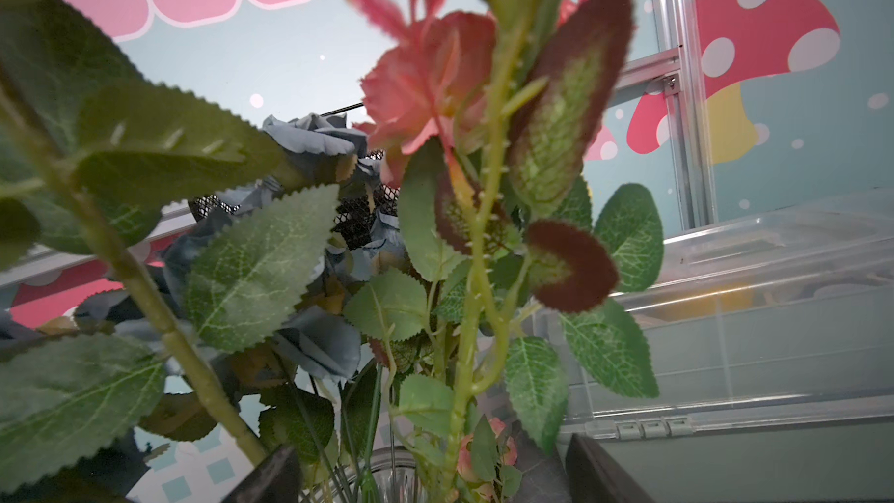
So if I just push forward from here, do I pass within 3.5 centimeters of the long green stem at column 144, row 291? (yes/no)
no
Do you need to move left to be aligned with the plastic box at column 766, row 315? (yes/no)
no
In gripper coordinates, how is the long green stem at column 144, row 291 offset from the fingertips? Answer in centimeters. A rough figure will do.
left: 7 centimeters, then up: 5 centimeters, then forward: 1 centimeter
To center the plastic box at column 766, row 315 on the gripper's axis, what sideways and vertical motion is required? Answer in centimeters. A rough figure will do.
right: 27 centimeters, then down: 6 centimeters
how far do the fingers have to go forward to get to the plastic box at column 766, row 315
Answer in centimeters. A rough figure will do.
16 centimeters
